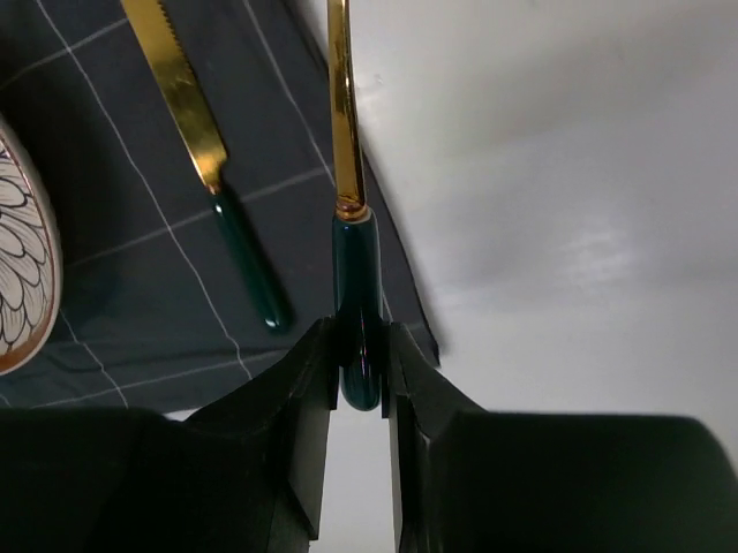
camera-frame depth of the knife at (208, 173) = 21.2cm.
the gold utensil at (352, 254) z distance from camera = 12.0cm.
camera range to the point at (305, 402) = 8.3cm.
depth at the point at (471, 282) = 22.2cm.
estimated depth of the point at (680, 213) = 19.2cm.
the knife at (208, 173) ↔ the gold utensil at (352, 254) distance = 12.5cm.
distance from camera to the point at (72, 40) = 19.6cm.
